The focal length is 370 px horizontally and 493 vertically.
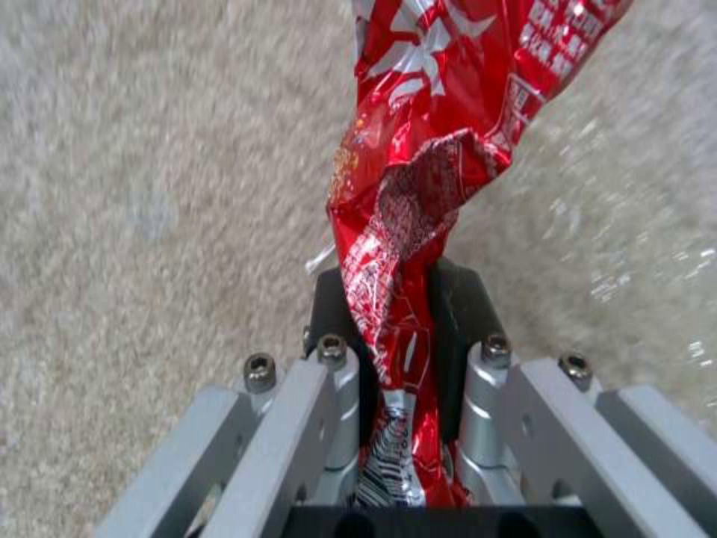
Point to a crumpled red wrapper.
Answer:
(418, 187)

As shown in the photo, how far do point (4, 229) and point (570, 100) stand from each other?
0.692 ft

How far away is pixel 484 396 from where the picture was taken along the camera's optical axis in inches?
3.30

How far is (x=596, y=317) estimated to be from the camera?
0.135 meters

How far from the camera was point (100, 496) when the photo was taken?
0.131 metres

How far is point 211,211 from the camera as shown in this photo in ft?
0.435

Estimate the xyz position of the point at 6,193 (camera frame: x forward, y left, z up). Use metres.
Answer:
(0.131, 0.128, 0.021)

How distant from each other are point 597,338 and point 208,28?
16.8 cm

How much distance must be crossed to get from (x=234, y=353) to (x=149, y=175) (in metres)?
0.058

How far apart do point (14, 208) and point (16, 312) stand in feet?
0.093

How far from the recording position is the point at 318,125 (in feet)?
0.439

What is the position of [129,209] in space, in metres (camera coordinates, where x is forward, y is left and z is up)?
(0.132, 0.084, 0.016)

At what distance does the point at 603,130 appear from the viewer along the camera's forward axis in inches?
5.34

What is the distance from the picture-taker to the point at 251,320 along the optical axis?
13.2cm

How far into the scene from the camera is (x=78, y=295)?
0.431ft
